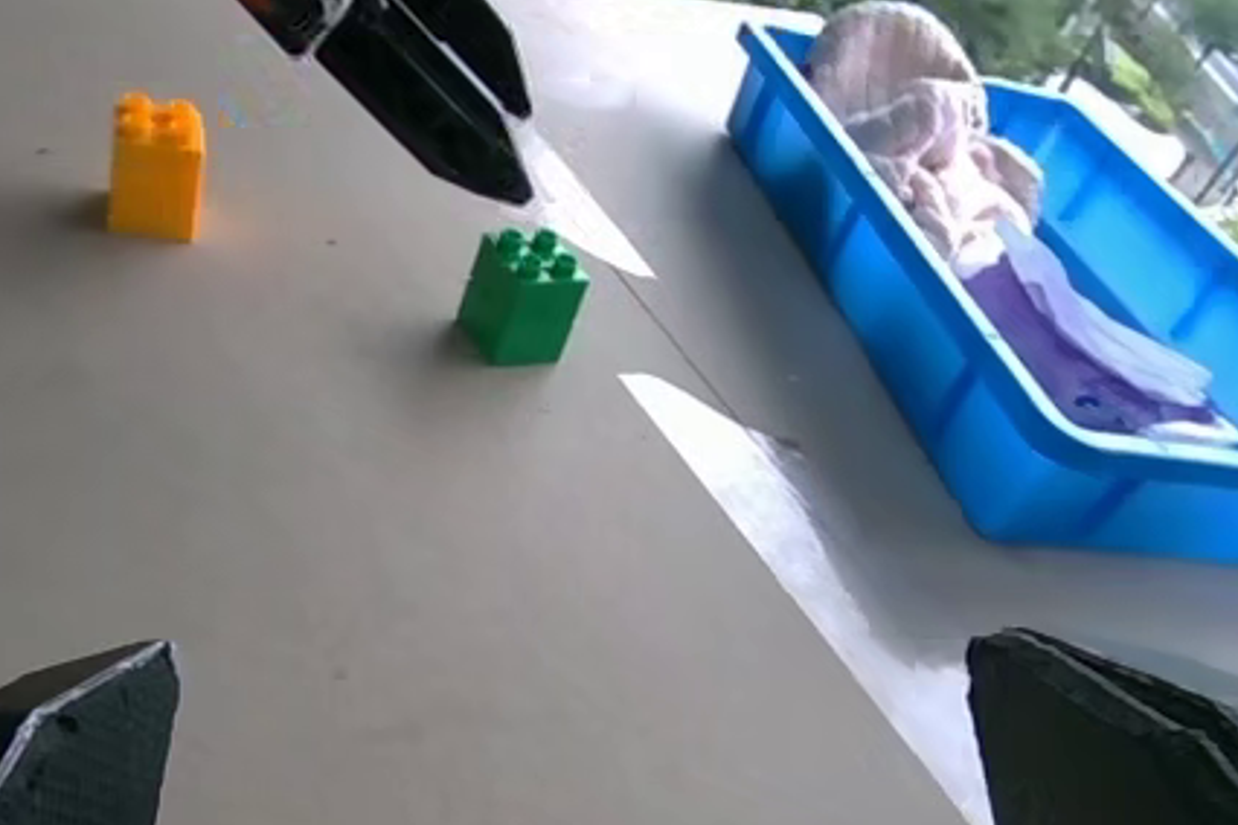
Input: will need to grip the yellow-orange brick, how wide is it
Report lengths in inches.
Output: 1.2 inches.
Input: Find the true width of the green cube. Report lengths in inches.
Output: 1.5 inches.
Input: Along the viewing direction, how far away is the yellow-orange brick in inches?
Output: 14.9 inches.
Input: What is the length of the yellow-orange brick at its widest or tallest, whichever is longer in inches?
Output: 1.8 inches.
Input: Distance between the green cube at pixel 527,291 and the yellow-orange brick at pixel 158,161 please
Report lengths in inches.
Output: 5.1 inches.
